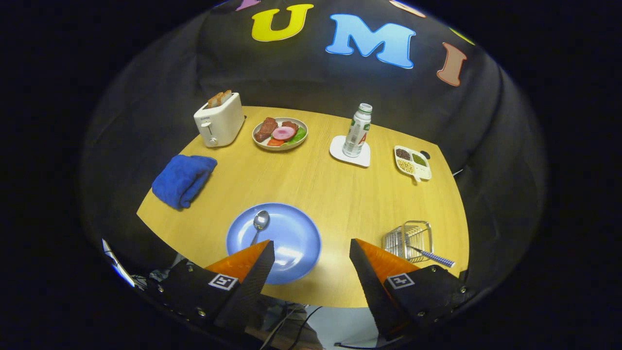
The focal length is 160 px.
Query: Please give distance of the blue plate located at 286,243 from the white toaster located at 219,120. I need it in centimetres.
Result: 46 cm
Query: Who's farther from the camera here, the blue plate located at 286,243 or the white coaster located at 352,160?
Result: the white coaster
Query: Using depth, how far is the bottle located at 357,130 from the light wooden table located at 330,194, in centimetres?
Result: 22 cm
